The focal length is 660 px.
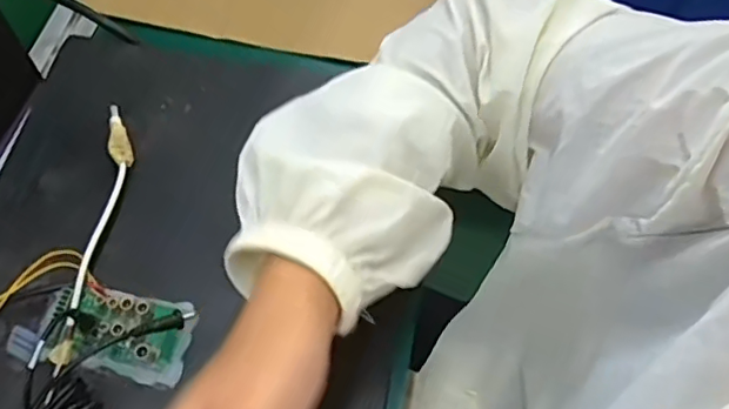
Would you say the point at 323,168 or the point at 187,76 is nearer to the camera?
the point at 323,168

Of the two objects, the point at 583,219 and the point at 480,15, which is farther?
the point at 480,15

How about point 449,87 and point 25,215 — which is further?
point 25,215

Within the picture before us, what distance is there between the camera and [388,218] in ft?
1.03

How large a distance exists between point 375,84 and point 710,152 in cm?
16.5

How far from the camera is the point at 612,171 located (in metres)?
0.31

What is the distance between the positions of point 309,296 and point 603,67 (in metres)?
0.18

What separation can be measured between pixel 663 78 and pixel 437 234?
134 mm

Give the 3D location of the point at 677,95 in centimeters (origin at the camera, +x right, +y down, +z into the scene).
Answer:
(13.3, -4.6, 27.9)

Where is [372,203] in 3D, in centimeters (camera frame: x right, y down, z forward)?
(0.4, 0.0, 30.7)

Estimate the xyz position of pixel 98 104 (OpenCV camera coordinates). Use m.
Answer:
(-0.200, -0.076, 0.494)

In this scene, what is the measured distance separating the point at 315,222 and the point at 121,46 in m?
0.32

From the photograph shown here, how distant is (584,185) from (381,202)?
10.4cm

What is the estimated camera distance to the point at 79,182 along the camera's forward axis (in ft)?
1.52

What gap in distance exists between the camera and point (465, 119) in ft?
1.19

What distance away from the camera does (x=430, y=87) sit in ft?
1.15

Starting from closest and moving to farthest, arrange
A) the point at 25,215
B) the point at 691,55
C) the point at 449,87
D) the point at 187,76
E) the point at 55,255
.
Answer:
the point at 691,55, the point at 449,87, the point at 55,255, the point at 25,215, the point at 187,76

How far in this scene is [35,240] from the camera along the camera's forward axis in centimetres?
44.3

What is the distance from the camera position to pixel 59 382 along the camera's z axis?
381mm

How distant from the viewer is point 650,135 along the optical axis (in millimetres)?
290

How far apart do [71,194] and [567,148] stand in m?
0.34

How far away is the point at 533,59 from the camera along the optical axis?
13.39 inches

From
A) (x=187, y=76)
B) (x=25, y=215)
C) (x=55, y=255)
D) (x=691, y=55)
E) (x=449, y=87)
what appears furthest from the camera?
(x=187, y=76)
